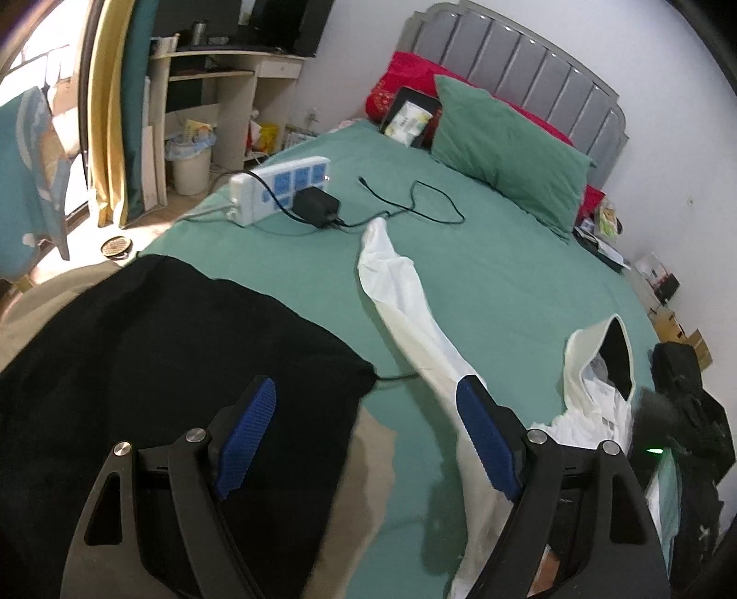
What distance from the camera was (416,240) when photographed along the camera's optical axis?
1.570ft

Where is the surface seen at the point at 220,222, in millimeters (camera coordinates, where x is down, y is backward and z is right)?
(-113, -354, -204)

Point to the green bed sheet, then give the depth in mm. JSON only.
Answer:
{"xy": [529, 258], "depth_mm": 604}

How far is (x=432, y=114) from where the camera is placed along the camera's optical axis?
90.5 cm

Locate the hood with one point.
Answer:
(608, 355)

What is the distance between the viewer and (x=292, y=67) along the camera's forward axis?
1074 mm

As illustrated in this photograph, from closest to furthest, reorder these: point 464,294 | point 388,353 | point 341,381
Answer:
point 341,381 < point 388,353 < point 464,294

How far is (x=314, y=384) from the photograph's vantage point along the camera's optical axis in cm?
14.5

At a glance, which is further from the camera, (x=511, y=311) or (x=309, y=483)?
(x=511, y=311)

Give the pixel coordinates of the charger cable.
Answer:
(414,203)

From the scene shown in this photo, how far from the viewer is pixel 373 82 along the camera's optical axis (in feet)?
4.108

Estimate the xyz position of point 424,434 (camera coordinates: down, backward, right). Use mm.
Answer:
(126, -247, 56)

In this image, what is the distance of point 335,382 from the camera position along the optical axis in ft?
0.510

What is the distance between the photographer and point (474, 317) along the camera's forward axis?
38.4 cm

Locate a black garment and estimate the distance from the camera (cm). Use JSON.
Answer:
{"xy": [161, 345], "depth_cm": 13.3}

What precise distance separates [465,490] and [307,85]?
1.889 meters

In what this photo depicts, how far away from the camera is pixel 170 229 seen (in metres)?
0.310

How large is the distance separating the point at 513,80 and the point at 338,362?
170.7cm

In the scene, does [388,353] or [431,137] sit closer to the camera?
[388,353]

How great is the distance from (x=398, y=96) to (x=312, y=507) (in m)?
1.232

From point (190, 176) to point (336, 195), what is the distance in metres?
0.994

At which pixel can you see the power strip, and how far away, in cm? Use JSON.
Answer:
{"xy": [281, 189], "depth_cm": 38.4}
